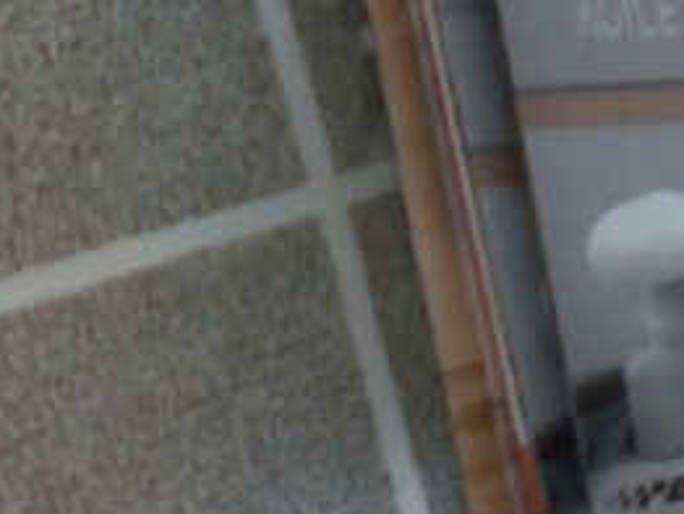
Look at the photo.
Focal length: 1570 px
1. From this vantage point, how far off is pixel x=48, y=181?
15.0 cm.
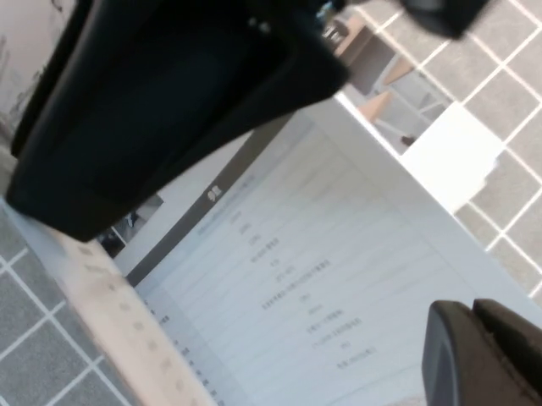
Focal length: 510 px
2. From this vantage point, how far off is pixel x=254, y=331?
29.9 cm.
